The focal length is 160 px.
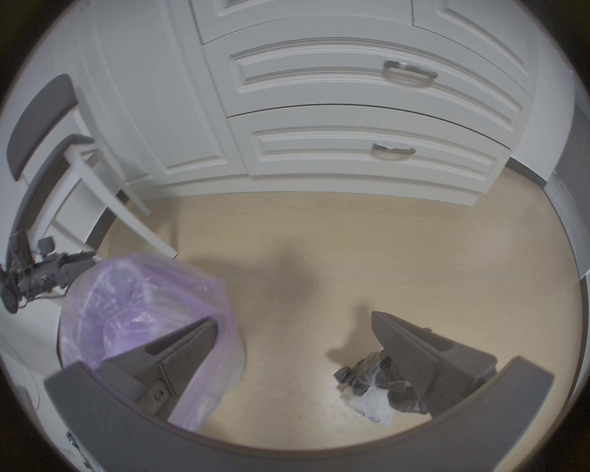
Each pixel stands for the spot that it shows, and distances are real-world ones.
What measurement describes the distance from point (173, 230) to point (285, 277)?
0.469 m

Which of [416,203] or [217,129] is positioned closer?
[217,129]

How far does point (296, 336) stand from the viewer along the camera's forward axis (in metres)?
0.289

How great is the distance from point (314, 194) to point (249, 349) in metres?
0.453

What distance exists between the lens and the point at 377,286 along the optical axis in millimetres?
318

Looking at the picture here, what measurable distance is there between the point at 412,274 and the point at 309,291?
0.248 meters

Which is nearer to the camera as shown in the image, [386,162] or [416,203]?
[386,162]

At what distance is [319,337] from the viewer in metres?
0.281

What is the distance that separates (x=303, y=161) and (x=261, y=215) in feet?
0.656

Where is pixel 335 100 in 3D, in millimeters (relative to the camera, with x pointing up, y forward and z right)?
(277, 259, 83)

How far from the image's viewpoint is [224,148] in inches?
15.39

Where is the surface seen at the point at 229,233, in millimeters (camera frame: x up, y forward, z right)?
(9, 457, -194)

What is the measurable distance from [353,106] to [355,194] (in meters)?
0.262

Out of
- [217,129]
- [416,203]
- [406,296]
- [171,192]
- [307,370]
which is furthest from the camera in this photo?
[171,192]

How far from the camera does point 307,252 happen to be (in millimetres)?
389

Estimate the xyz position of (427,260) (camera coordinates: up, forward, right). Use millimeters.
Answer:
(-60, 328, 335)

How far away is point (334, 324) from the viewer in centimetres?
29.1

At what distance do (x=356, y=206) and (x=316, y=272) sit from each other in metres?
0.232

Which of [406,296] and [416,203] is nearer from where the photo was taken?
[406,296]

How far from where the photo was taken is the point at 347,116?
11.11 inches

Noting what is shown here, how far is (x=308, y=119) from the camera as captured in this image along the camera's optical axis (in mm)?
305

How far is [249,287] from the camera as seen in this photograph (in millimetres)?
360

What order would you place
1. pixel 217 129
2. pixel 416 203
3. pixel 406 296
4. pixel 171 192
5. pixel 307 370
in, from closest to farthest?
pixel 307 370 → pixel 406 296 → pixel 217 129 → pixel 416 203 → pixel 171 192
